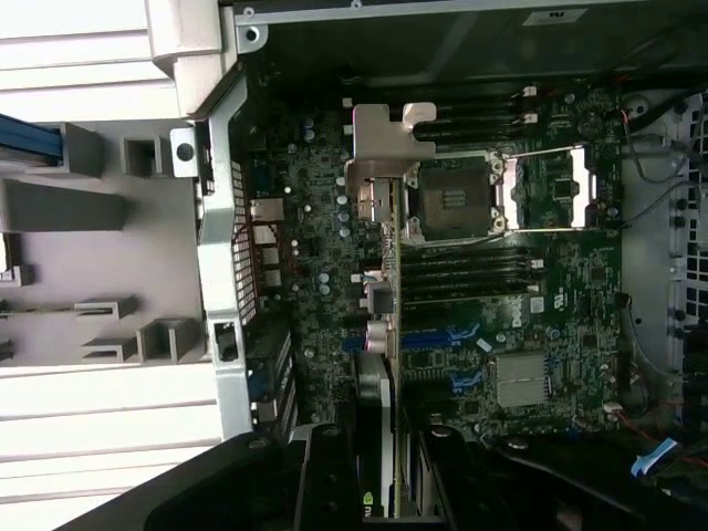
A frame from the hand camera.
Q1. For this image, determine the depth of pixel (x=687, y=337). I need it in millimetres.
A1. 331

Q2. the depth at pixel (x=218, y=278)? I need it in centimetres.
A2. 21.1

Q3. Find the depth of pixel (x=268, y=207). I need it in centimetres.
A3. 32.7

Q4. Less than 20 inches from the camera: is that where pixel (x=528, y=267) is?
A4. yes

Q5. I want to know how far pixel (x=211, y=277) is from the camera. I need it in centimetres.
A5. 21.1

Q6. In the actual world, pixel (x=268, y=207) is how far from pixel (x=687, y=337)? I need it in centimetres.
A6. 33.6

